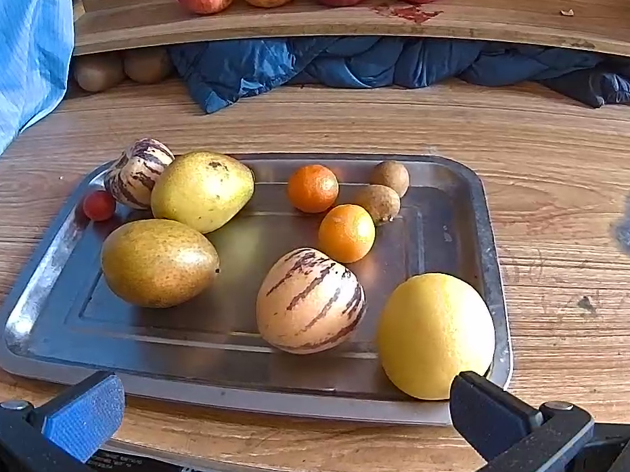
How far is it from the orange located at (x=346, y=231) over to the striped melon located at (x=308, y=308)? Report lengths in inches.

2.8

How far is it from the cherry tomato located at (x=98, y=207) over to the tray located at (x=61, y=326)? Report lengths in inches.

3.8

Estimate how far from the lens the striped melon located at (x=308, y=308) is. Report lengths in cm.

23.3

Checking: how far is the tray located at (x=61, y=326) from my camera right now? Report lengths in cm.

29.4

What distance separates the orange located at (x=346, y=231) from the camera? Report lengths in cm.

28.7

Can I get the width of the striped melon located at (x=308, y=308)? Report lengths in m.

0.049

